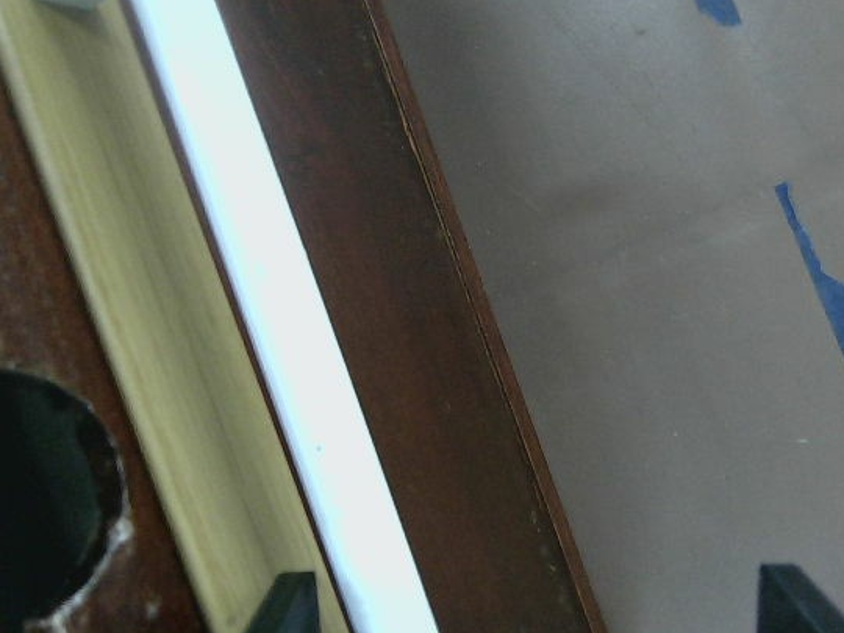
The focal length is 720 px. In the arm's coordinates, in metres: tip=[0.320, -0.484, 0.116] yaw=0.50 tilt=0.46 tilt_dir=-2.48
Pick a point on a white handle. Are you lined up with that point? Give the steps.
White handle: pixel (250, 221)
Going straight down, the gripper lands at: (654, 435)
Error right in the picture: about -0.027 m
Error up in the picture: about 0.082 m
Picture right, in the arm's axes = (cos(yaw), sin(yaw)) = (cos(0.50), sin(0.50)) = (0.878, 0.479)
Picture up, in the arm's axes = (-sin(yaw), cos(yaw)) = (-0.479, 0.878)
Move = error right * picture right + error up * picture up = -0.027 * (0.878, 0.479) + 0.082 * (-0.479, 0.878) = (-0.063, 0.059) m
Target = tip + move = (0.320, -0.484) + (-0.063, 0.059) = (0.257, -0.425) m
Distance to move = sqrt((-0.063)^2 + 0.059^2) = 0.086 m
Lined up (within 0.02 m)? 0.086 >= 0.02, so no
